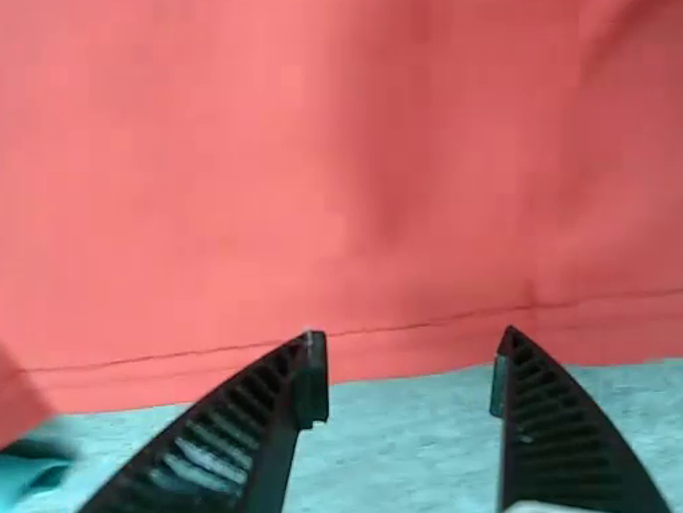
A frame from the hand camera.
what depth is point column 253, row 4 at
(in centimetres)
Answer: 12.3 centimetres
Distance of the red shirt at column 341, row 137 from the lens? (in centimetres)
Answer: 13.7 centimetres
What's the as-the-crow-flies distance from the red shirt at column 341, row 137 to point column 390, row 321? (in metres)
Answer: 0.054 metres
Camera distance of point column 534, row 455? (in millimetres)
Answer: 91 millimetres
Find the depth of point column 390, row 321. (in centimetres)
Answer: 16.4 centimetres
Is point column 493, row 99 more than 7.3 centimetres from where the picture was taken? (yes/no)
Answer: Yes
